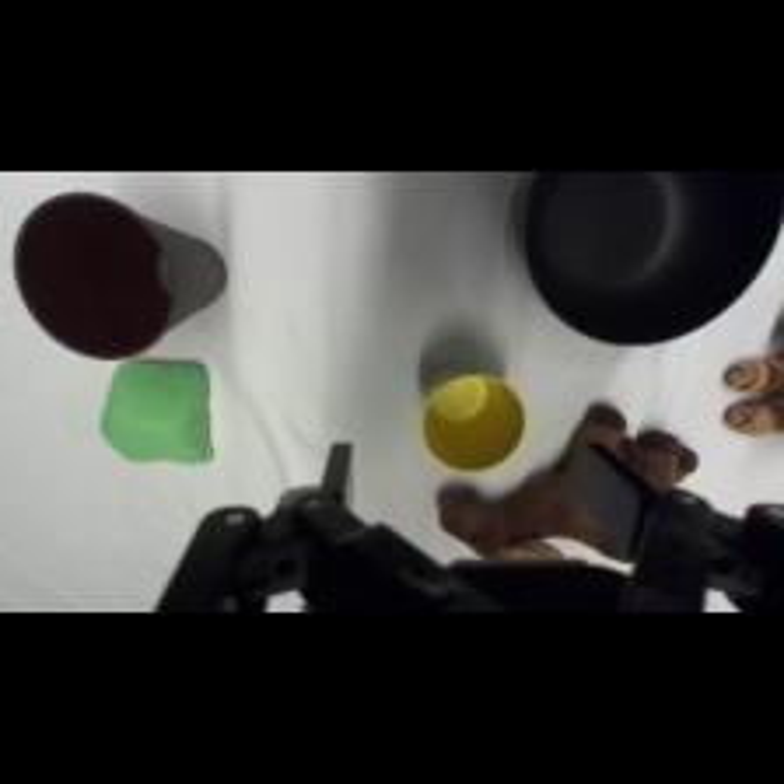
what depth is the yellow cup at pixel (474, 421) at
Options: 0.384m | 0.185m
0.384m
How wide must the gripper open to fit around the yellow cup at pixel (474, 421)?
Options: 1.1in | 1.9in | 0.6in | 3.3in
3.3in
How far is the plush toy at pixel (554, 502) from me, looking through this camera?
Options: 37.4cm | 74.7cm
37.4cm
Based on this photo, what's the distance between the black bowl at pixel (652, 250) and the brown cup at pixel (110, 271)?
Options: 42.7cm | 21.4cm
42.7cm
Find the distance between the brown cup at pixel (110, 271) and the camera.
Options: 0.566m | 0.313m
0.313m
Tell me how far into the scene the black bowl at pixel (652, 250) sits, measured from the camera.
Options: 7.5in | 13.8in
13.8in
